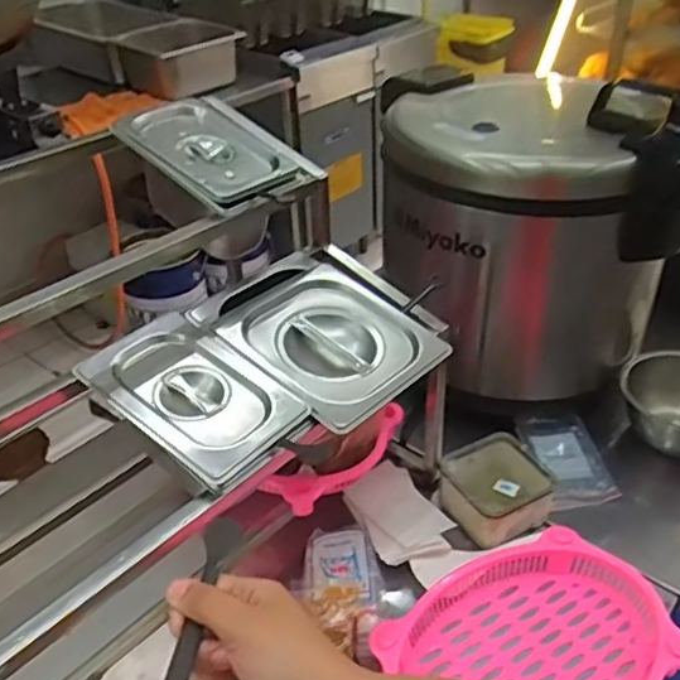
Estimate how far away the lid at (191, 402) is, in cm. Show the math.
Edges: (126, 335), (262, 455)
True span ≈ 15.4 cm
Span in the image = √((262 − 126)² + (455 − 335)²) = 181 px
Focal length ≈ 720 px
Distance from the camera = focal length × true span ÷ span in the image = 720 × 15.4 ÷ 181 = 61.3 cm
